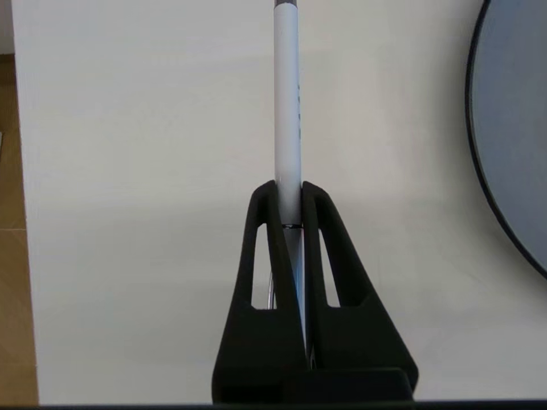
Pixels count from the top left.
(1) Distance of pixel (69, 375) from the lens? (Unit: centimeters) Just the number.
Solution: 22.2
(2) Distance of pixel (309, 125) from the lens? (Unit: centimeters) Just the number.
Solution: 19.7
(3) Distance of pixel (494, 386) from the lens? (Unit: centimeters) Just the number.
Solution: 19.0
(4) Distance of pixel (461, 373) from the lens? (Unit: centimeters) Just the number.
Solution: 19.2
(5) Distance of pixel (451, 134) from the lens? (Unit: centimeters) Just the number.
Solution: 18.8
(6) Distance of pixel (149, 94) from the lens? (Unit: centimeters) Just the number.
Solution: 20.9
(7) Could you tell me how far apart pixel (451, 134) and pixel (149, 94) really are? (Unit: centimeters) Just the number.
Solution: 16.5
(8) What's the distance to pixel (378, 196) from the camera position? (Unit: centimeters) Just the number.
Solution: 19.4
